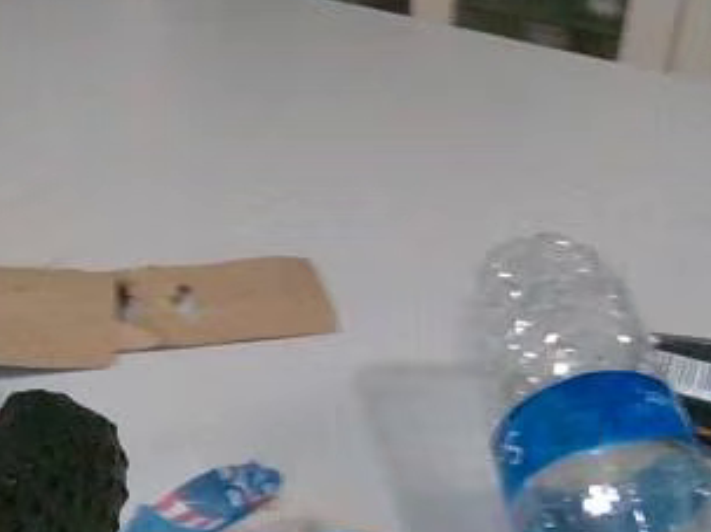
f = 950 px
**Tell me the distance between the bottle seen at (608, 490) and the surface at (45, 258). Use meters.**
About 0.239 m.

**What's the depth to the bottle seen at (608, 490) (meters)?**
About 0.204 m.

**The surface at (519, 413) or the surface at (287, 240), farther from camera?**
The surface at (287, 240).

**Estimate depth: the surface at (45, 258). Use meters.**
About 0.359 m.

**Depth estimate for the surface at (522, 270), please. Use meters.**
About 0.264 m.

